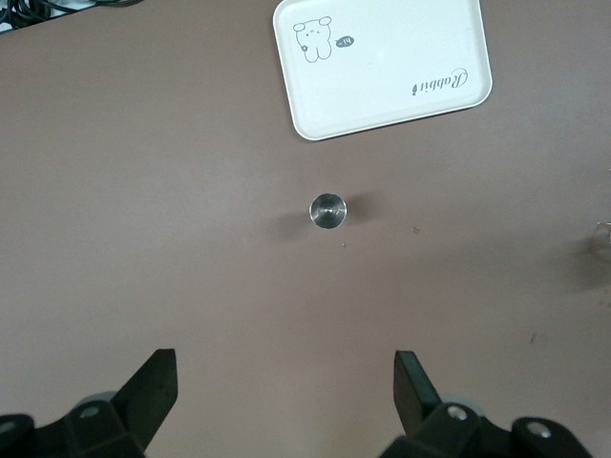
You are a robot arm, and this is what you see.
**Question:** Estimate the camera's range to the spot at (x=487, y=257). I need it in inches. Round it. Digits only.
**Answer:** 23

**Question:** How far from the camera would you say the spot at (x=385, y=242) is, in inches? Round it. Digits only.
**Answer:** 24

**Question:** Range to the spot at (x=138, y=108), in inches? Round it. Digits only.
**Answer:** 24

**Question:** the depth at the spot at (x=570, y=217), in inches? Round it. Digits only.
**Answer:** 23

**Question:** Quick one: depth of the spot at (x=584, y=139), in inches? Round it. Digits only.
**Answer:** 22

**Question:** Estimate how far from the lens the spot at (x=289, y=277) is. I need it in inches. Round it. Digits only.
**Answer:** 24

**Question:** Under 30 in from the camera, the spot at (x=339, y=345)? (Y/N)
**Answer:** Y

